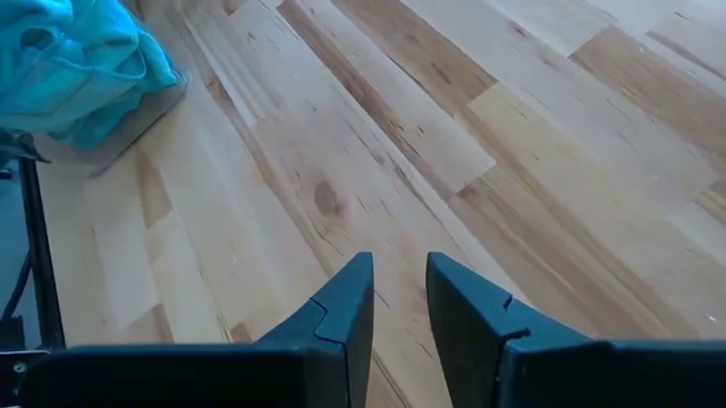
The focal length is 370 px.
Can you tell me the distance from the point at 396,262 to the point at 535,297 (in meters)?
0.086

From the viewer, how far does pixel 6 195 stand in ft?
1.313

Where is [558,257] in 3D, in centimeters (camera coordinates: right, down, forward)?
(11.1, 3.1, 21.5)

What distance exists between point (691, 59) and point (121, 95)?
17.86 inches

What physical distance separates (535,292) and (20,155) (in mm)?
538

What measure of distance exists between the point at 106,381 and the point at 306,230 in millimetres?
239

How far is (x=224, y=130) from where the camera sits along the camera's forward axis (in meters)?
0.336

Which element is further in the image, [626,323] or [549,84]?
[549,84]

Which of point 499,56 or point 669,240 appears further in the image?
point 499,56

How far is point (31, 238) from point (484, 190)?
17.07 inches

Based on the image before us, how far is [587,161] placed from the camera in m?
0.229

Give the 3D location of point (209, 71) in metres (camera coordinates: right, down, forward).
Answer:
(-0.163, -0.135, 0.373)

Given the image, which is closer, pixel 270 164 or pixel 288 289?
pixel 288 289

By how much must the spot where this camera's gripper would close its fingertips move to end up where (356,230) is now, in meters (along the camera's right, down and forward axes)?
(-0.019, 0.000, 0.151)

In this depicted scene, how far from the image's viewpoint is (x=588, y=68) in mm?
249

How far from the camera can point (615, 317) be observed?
19.5cm

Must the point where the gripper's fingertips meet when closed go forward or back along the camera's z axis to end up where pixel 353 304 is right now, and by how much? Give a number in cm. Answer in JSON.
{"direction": "back", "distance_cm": 3.7}

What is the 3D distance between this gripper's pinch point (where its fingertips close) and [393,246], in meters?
0.139

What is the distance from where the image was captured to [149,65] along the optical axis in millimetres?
343

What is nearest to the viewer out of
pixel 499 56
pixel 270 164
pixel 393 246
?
pixel 393 246

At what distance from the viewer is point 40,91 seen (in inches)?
11.14

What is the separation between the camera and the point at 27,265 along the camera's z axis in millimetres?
350

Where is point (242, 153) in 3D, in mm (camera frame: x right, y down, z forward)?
(-110, -45, 320)

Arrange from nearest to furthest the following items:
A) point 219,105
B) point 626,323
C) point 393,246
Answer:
point 626,323
point 393,246
point 219,105

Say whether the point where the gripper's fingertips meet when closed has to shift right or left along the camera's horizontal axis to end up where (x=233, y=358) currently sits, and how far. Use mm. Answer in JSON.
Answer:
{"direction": "left", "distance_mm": 23}

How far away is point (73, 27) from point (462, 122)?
30.7cm

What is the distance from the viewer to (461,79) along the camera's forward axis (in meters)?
0.277
